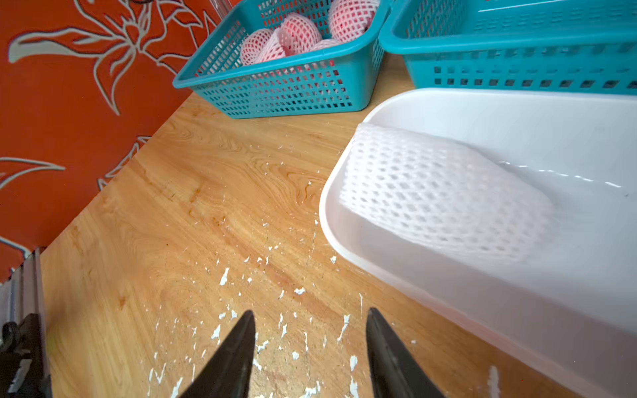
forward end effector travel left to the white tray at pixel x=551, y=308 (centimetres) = 4
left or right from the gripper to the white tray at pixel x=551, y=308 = right
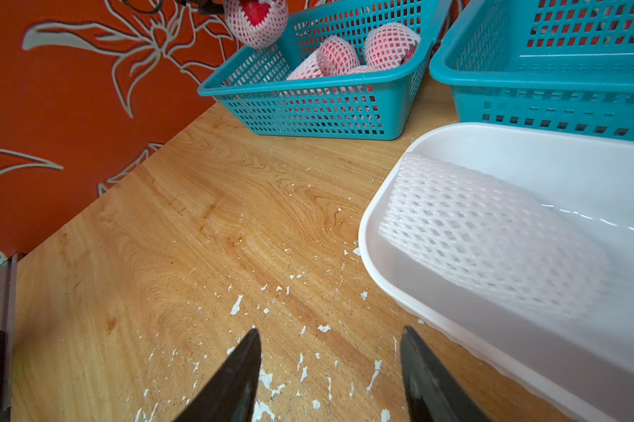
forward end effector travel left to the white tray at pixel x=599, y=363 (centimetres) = 3
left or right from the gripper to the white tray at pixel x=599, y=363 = right
